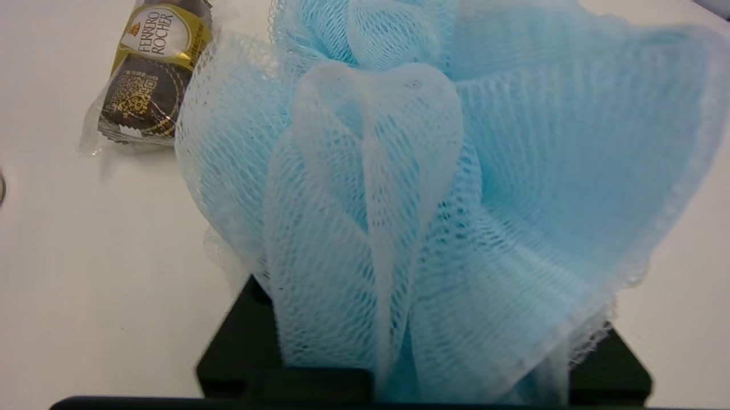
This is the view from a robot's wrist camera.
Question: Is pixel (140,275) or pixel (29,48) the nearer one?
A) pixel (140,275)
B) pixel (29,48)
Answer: A

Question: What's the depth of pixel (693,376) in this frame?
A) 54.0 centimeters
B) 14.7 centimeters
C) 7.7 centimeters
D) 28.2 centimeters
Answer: B

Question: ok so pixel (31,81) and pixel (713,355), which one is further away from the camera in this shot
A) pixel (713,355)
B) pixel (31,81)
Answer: B

